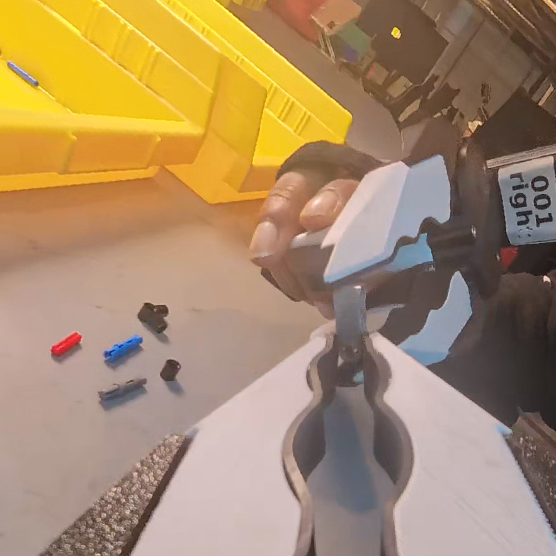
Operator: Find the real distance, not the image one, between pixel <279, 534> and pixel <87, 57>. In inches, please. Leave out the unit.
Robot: 16.8
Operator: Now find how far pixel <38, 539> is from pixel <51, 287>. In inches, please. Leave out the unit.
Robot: 5.3
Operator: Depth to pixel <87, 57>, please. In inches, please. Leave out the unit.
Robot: 17.1
